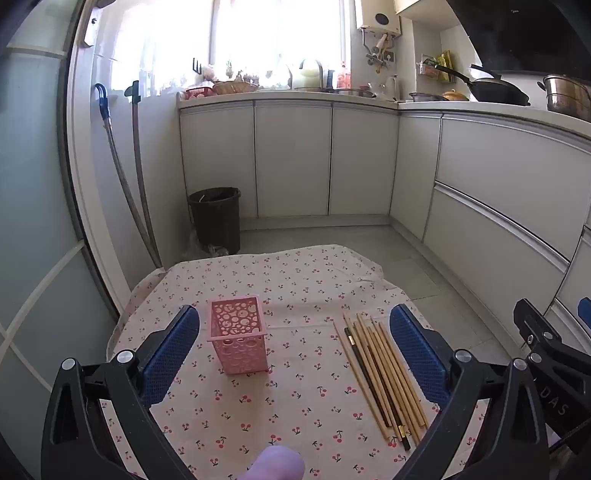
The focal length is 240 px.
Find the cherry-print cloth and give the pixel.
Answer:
(295, 290)

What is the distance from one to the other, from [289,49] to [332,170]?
114.1 centimetres

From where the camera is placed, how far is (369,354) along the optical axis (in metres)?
0.340

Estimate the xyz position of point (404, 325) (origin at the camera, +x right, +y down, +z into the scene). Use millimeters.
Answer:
(50, 39, 94)

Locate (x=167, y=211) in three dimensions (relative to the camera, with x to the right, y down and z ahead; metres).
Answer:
(-0.582, -0.130, 0.950)

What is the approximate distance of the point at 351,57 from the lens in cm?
136.8

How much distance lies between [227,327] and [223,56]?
1.944m

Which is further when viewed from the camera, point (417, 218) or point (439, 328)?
point (417, 218)

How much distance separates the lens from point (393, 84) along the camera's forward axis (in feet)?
4.469

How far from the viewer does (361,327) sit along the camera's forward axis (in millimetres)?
401

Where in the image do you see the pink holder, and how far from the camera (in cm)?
(239,337), 26.8 cm

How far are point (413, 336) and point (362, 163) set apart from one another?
4.224ft

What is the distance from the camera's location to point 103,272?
0.360 meters

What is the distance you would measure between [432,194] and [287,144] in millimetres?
762

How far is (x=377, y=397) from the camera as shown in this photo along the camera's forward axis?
0.271 meters

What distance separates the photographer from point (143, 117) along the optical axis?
656mm

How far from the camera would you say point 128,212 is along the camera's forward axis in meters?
0.623

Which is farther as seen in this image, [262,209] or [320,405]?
[262,209]

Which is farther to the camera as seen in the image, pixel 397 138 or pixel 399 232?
pixel 399 232
